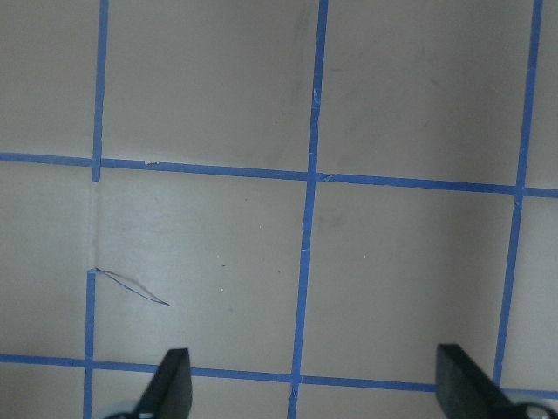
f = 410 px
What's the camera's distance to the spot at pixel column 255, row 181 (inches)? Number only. 18.2
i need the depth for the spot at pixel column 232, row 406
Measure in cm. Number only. 48.5
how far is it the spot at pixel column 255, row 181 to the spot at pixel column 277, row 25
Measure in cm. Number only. 17.3
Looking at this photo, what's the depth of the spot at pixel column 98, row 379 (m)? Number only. 0.483
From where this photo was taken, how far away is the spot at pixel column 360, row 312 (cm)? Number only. 47.4
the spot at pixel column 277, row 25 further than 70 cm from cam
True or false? False.
